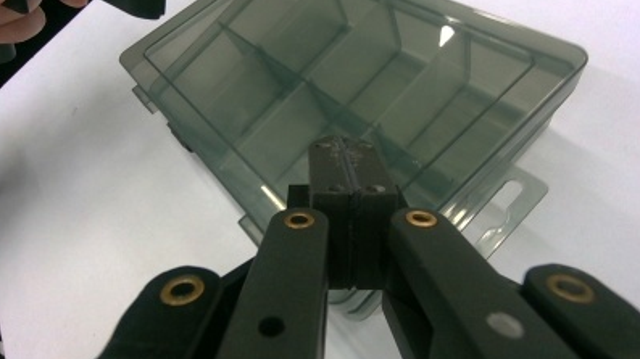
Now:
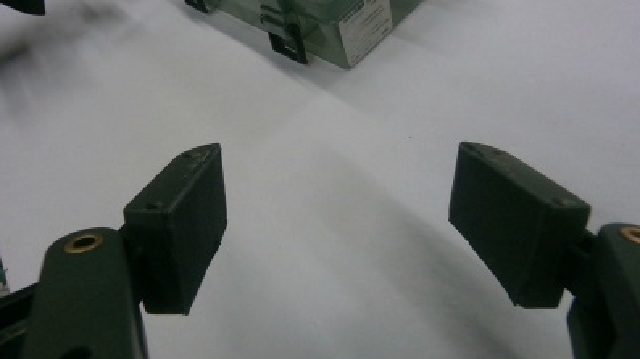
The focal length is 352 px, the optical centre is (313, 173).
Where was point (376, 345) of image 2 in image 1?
out of view
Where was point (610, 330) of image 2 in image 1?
on the gripper
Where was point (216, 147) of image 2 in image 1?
on the gripper
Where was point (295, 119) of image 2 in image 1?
out of view
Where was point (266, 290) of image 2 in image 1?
out of view
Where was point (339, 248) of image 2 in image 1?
out of view
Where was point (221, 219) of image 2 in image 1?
on the gripper
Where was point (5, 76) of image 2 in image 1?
[15, 193]
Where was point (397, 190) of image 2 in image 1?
out of view
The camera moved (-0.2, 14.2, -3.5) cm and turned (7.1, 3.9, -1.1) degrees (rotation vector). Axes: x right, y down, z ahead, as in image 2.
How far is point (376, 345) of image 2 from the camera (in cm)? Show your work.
Match in image 1: out of view, so can't triangulate
Estimated depth ≈ 11.7 cm
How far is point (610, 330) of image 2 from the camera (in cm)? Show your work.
Match in image 1: it moves with the camera, so can't triangulate
Estimated depth ≈ 6.0 cm
